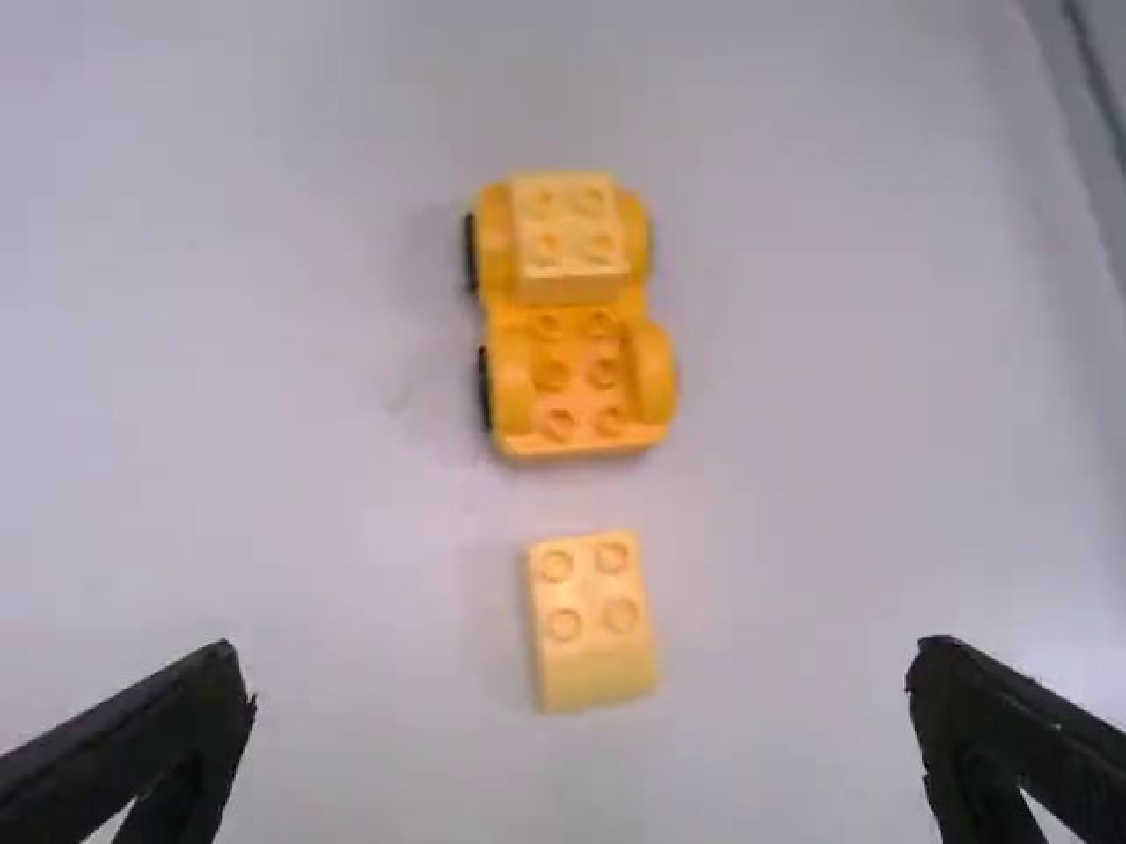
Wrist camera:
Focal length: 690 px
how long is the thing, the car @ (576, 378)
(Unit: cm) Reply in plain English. Roughly 8.8 cm.
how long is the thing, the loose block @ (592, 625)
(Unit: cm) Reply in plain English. Roughly 4.8 cm.
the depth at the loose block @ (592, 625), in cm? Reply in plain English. About 19.2 cm.
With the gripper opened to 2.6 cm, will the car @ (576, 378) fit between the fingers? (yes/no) No
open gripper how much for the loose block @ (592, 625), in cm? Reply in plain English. Around 3.4 cm across.
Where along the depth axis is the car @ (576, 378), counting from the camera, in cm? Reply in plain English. Approximately 21.2 cm.
